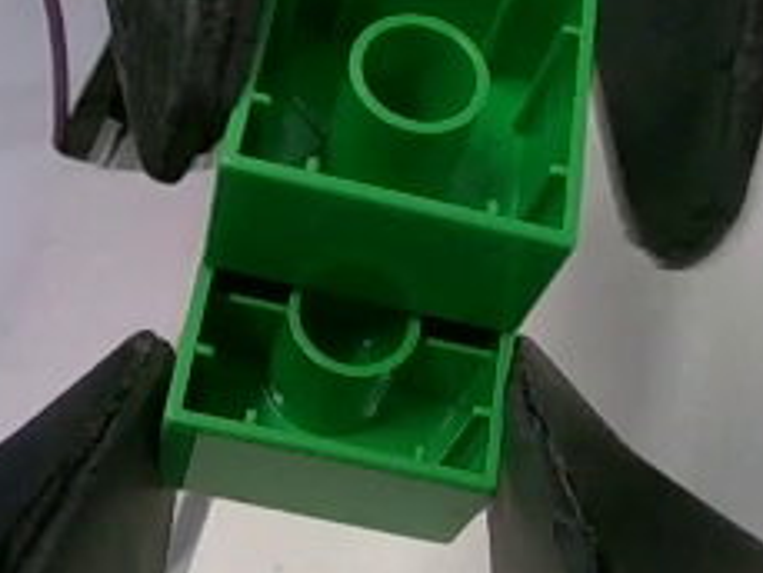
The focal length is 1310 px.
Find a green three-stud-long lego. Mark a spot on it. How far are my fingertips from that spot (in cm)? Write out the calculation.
Where the fingertips would meet: at (335, 368), depth ~ 14.9 cm
Green three-stud-long lego: at (401, 154), depth ~ 12.1 cm
Forward = object depth - fingertip depth = 12.1 - 14.9 = -2.8 cm
Right of the fingertips ~ 0.7 cm
Down from the fingertips ~ -2.3 cm
Total distance = sqrt(forward**2 + right**2 + down**2) = sqrt((-2.8)**2 + 0.7**2 + (-2.3)**2) = 3.7 cm
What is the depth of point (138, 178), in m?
0.57
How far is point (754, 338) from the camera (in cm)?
39.2
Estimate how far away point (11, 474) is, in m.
0.10
